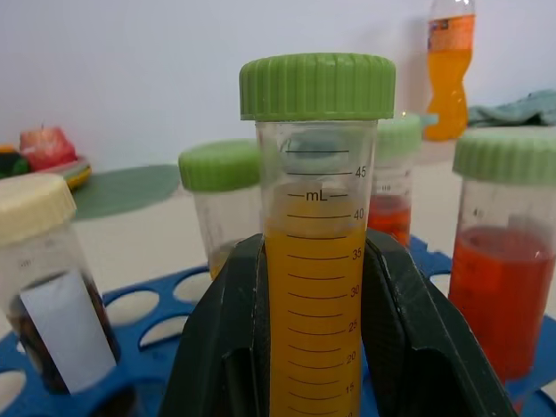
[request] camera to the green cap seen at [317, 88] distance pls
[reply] 6.8 centimetres
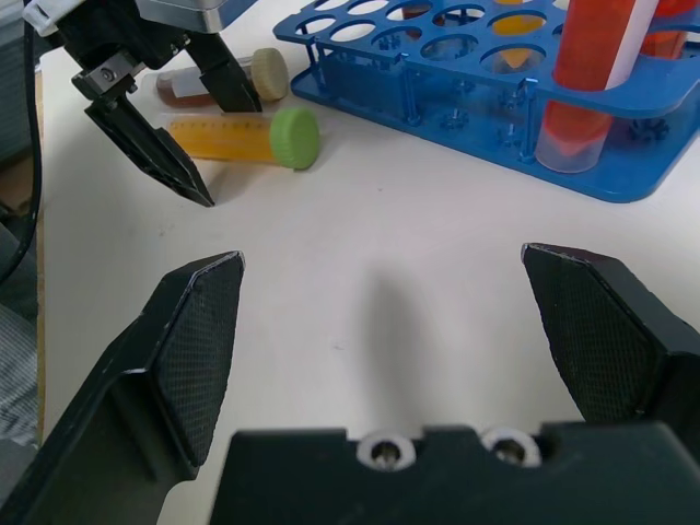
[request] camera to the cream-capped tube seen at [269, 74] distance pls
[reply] 28.2 centimetres
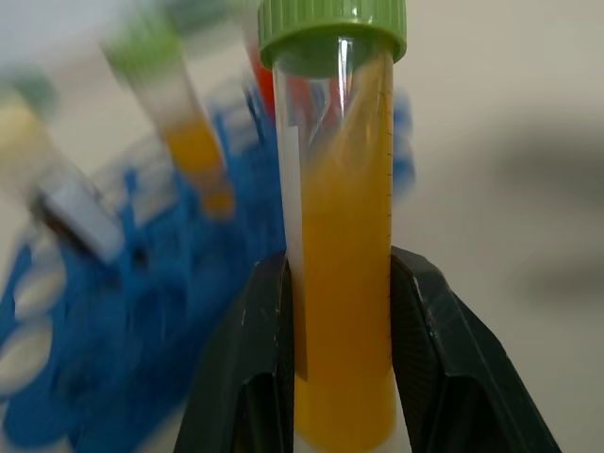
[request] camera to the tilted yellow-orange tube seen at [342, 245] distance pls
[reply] 8.3 centimetres
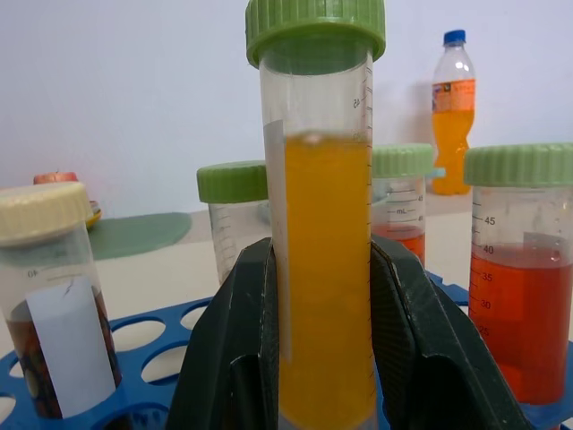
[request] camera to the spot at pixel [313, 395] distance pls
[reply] 8.7 centimetres
